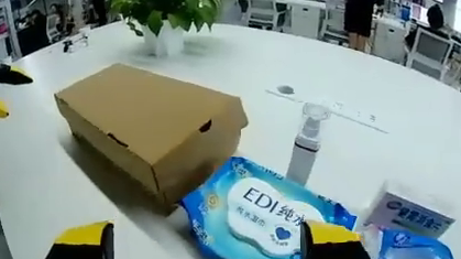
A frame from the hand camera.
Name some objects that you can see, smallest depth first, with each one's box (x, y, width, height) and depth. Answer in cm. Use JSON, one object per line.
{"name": "clear spray bottle", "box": [286, 102, 44, 84], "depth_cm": 22.7}
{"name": "brown cardboard box", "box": [56, 64, 192, 141], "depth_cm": 24.6}
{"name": "gray mesh chair", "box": [321, 0, 28, 45], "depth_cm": 252.8}

